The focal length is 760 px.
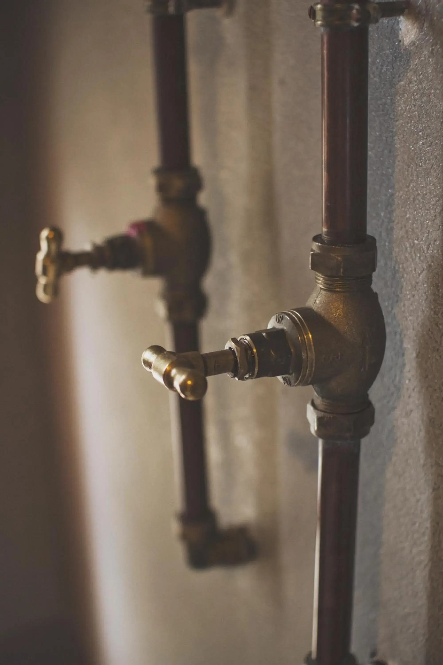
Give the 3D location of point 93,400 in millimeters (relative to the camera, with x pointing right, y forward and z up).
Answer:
(-217, 1293, -116)

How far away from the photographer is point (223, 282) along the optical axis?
33.1 inches

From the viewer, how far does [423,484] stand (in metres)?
0.56

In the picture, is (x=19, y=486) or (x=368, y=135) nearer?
(x=368, y=135)

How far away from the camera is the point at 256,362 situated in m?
0.50

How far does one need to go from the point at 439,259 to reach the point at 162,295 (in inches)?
14.9

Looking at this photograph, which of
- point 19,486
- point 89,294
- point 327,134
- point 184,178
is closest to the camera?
point 327,134

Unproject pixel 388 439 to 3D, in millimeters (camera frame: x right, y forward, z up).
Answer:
(131, 598, -84)

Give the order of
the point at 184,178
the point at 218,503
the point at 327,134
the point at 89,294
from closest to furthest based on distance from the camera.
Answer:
the point at 327,134 < the point at 184,178 < the point at 218,503 < the point at 89,294

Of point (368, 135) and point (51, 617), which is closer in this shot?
point (368, 135)

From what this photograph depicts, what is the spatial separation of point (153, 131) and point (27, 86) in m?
0.42

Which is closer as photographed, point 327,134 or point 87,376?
point 327,134

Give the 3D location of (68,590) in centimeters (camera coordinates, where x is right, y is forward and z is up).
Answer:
(-30, 151, -51)

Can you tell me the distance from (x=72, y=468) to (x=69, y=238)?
1.49 feet

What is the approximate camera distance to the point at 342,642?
1.98 feet

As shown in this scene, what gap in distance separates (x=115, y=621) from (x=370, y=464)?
887mm

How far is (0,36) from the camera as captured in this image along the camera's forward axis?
4.16ft

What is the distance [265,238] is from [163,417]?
0.38m

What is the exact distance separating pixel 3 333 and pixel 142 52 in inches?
26.6

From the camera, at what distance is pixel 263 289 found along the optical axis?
77cm

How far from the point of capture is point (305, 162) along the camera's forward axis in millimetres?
658

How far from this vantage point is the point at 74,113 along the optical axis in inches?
44.8

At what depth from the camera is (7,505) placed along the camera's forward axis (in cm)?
145
